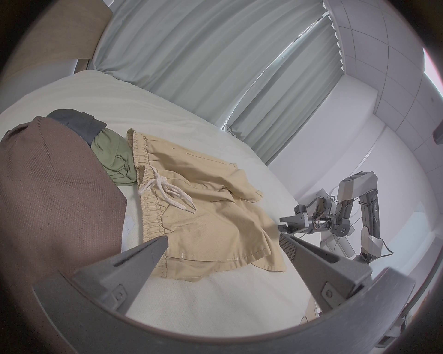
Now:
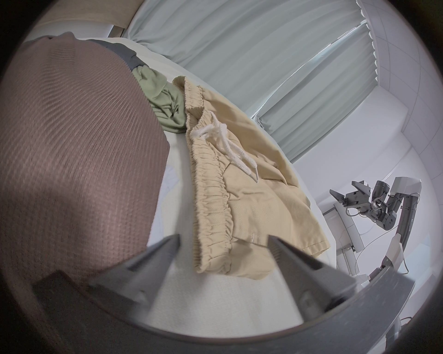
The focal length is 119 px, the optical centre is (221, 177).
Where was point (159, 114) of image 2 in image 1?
[116, 176]
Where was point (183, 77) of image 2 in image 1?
[133, 131]
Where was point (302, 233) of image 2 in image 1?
[248, 243]
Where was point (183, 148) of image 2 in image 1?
[137, 198]
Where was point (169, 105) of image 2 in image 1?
[123, 166]
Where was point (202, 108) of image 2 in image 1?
[144, 166]
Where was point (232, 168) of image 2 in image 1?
[171, 208]
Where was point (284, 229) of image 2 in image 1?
[219, 245]
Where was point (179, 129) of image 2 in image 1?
[134, 182]
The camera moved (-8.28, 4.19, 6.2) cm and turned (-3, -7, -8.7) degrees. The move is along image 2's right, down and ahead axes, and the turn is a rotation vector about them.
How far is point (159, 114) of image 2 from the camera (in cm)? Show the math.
In image 1: (116, 176)
Lens distortion: too large to triangulate
Estimated depth ≈ 13.0 cm
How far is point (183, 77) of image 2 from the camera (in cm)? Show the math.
In image 1: (133, 131)
Lens distortion: too large to triangulate
Estimated depth ≈ 18.0 cm
